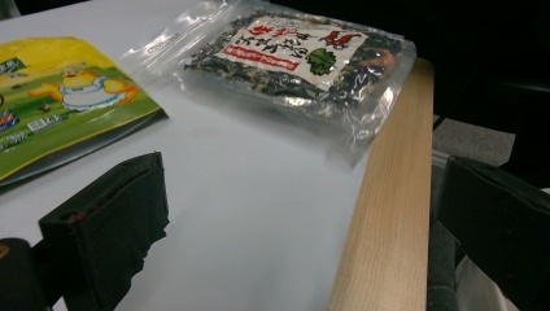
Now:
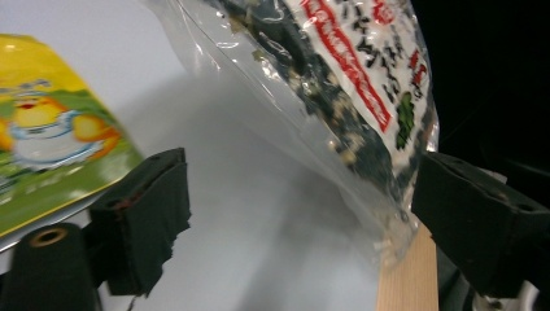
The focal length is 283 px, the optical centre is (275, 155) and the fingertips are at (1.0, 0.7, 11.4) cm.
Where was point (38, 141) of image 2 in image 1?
[79, 95]
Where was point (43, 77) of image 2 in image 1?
[82, 59]
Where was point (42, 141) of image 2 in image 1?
[81, 95]
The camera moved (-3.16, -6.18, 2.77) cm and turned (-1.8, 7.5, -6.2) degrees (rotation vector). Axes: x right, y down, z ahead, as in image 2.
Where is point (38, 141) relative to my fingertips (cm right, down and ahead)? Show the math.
In image 1: (79, 95)
Lens distortion: small
With the camera's turn undone = (79, 95) rotated by (1.8, -7.5, 6.2) degrees = (26, 53)
Disparity in y = 53 − 141 = -88 px
Pixels from centre = 53 − 155 = -102 px
Depth = (focal length × move down − pixels from centre × move ahead) ÷ disparity = (283 × (-6.18) − (-102) × 2.77) ÷ (-88) = (-1748.94 − (-282.54)) ÷ (-88) = -1466.4 ÷ (-88) = 16.7 cm
Right of the camera ≈ -14.2 cm
Down from the camera ≈ -0.8 cm
Offset = (right, down, depth) − fingertips = (-14.2, -0.8, 16.7) − (1.0, 0.7, 11.4) = (-15.2, -1.5, 5.3) cm
Would the fingertips close on that exact spot? no
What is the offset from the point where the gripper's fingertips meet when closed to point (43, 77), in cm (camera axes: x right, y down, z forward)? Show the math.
In image 1: (82, 59)
Lens distortion: small
With the camera's turn undone = (82, 59) rotated by (1.8, -7.5, 6.2) degrees = (33, 13)
Disparity in y = 13 − 77 = -64 px
Pixels from centre = 13 − 155 = -142 px
Depth = (focal length × move down − pixels from centre × move ahead) ÷ disparity = (283 × (-6.18) − (-142) × 2.77) ÷ (-64) = (-1748.94 − (-393.34)) ÷ (-64) = -1355.6 ÷ (-64) = 21.2 cm
Right of the camera ≈ -17.6 cm
Down from the camera ≈ -6.0 cm
Offset = (right, down, depth) − fingertips = (-17.6, -6.0, 21.2) − (1.0, 0.7, 11.4) = (-18.6, -6.7, 9.8) cm
Would the fingertips close on that exact spot? no
